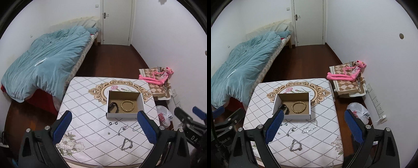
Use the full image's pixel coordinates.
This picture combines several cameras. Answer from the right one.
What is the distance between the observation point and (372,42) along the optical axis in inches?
20.69

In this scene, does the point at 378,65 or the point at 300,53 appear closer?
the point at 378,65

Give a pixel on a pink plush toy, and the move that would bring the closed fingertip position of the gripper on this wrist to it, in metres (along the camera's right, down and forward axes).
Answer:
(345,74), offset (0.392, -0.195, 0.795)

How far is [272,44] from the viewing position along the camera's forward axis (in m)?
0.893

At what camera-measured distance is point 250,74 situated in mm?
486

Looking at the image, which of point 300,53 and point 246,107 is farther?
point 300,53

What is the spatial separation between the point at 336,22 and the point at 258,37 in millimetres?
1796

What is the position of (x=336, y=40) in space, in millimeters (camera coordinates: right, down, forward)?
(472, -1002, 1449)

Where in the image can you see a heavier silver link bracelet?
(295, 145)

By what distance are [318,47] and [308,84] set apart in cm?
199.1

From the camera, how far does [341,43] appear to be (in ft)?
4.079

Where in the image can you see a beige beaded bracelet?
[299, 107]

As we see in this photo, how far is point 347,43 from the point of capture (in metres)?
1.034

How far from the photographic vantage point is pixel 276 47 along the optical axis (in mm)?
987

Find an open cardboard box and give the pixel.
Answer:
(309, 104)

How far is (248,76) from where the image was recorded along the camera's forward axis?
464mm

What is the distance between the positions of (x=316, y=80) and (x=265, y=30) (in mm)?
2257

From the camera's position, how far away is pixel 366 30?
0.533 metres

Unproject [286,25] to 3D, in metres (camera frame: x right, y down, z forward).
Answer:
(-0.717, -1.625, 1.536)

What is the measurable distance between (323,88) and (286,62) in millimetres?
1362

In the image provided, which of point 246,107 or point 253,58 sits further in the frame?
point 253,58
